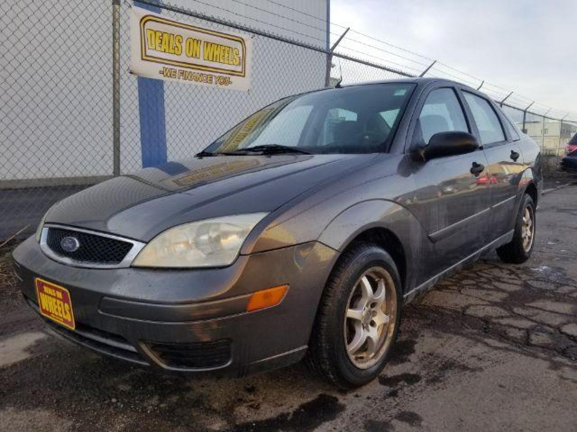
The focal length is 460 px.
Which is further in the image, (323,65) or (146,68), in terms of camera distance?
(323,65)

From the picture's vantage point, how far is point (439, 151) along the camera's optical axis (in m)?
2.55

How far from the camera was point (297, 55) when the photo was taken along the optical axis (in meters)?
12.5

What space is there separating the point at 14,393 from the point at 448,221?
8.08ft

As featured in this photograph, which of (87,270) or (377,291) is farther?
(377,291)

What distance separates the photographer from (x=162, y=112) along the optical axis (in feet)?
20.1

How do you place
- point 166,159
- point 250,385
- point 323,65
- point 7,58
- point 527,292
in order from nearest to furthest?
point 250,385 → point 527,292 → point 166,159 → point 7,58 → point 323,65

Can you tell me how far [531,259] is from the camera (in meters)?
4.61

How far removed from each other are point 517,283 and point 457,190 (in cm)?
148

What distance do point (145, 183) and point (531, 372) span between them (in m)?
2.18

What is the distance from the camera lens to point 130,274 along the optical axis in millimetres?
1722

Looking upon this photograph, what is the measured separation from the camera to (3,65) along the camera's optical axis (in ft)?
28.0

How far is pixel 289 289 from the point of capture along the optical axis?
5.84 ft

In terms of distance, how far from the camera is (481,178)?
3146mm

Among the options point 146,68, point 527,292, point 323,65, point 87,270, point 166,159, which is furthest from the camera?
point 323,65

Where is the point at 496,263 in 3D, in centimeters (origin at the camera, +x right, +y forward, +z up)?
(200, 442, -46)

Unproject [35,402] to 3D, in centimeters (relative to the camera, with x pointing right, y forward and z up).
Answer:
(-115, 210, -85)

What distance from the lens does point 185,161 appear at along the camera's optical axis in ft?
9.39

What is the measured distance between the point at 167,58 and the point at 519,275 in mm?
3932

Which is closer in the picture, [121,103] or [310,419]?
[310,419]

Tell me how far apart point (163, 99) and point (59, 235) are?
173 inches

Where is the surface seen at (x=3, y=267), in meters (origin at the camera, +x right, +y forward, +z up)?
(-2.36, 3.82, -0.43)

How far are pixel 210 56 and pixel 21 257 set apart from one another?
137 inches
